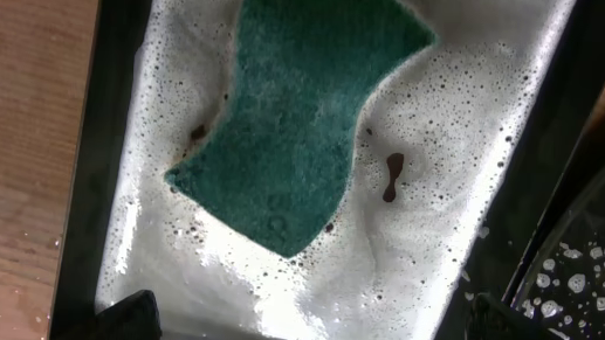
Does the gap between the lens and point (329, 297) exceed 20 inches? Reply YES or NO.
NO
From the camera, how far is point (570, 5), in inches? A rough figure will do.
7 inches
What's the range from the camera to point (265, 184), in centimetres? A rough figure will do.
18 centimetres
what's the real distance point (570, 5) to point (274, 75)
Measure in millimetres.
138 millimetres
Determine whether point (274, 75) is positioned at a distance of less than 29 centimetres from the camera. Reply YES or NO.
YES
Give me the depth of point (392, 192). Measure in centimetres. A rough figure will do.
19 centimetres
